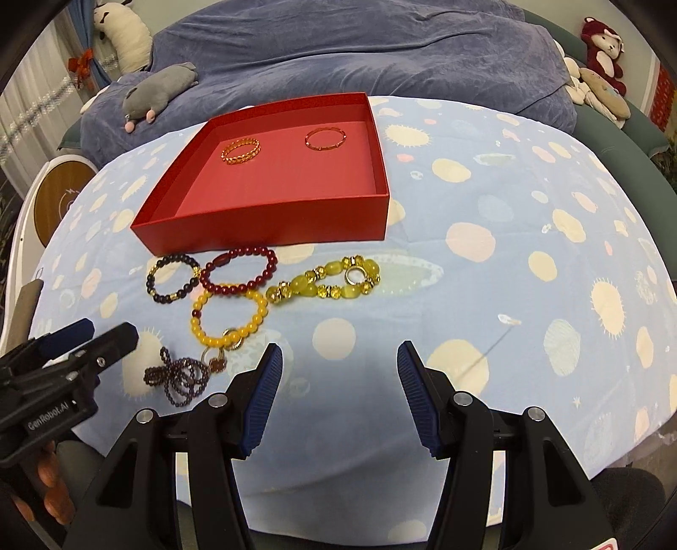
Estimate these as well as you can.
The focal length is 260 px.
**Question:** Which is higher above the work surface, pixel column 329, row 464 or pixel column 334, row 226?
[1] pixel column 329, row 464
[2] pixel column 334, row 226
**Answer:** [2]

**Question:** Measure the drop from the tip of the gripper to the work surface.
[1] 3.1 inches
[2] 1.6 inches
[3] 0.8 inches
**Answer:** [2]

